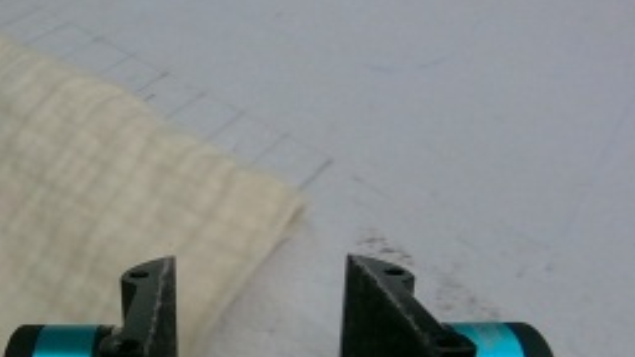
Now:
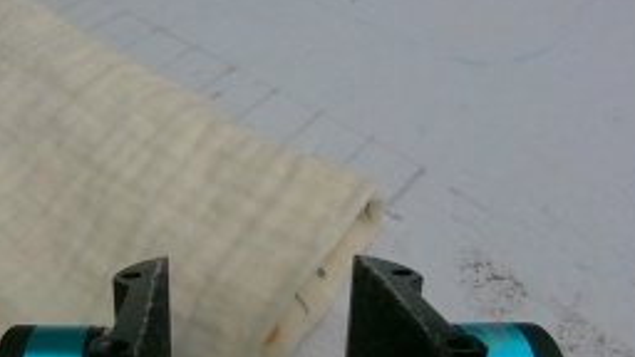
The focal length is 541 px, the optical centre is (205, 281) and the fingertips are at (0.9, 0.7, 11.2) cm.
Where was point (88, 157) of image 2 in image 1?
[41, 175]
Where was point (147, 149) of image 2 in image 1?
[94, 165]
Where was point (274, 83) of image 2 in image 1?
[202, 86]
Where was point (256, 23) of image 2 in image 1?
[189, 33]
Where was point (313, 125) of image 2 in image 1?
[235, 123]
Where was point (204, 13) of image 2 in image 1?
[141, 25]
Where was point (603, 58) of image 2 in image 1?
[494, 66]
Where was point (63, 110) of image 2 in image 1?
[17, 136]
